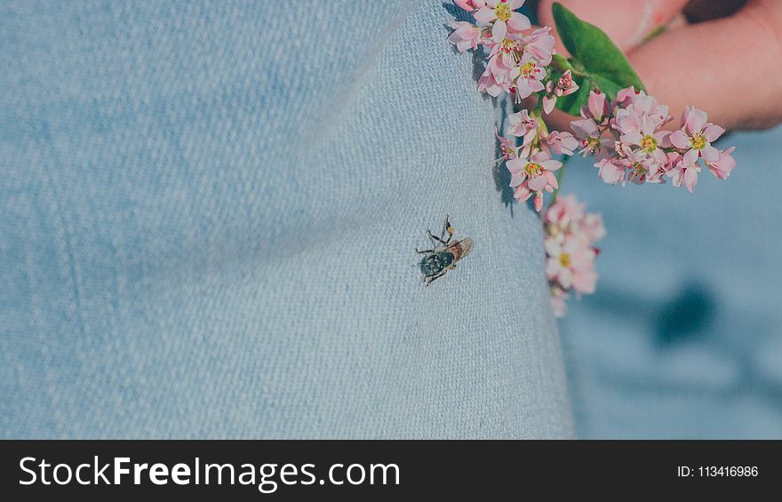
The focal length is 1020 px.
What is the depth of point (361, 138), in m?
0.14
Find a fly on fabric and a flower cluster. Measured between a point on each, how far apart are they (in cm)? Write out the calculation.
Fly on fabric: at (442, 253), depth ≈ 15.2 cm
Flower cluster: at (647, 140), depth ≈ 14.6 cm
Difference across the image ≈ 3.3 cm
Depth difference = 15.2 - 14.6 = 0.6 cm
Distance = √(difference across the image² + depth difference²) = √(3.3² + 0.6²) = 3.4 cm
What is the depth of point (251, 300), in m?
0.14
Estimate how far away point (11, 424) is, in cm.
13.8
